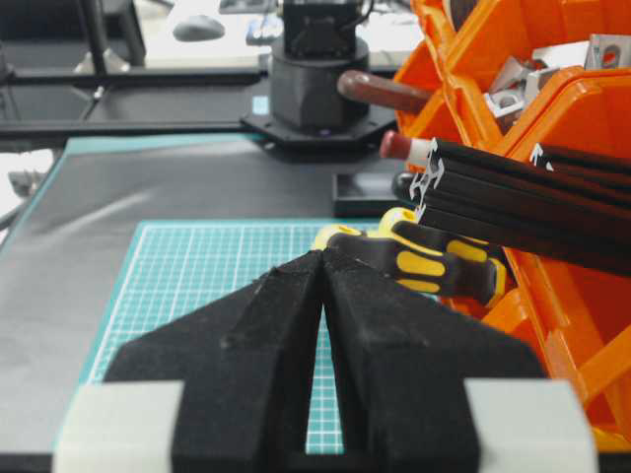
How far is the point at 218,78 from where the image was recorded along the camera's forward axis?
801mm

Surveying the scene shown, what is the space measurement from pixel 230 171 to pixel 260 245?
0.413 feet

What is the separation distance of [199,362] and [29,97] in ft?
2.66

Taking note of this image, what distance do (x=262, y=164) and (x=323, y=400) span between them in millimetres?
306

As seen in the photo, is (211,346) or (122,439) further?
(211,346)

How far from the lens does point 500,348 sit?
0.08m

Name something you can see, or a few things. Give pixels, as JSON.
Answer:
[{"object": "frame bars", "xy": [513, 197]}]

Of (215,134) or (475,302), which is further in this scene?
(215,134)

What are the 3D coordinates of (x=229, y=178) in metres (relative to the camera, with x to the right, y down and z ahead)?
(-0.082, -0.067, 0.636)

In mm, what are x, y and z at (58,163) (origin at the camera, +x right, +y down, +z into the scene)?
(-263, -86, 665)

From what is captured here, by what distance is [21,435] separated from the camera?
1.386 ft

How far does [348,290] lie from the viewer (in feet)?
0.37

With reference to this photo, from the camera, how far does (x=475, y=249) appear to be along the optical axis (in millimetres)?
313

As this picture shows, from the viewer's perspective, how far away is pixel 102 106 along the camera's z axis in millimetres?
763

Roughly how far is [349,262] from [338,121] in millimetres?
521

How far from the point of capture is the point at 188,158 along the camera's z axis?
668mm

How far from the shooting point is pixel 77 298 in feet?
1.70

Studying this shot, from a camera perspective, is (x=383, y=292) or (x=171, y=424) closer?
(x=171, y=424)
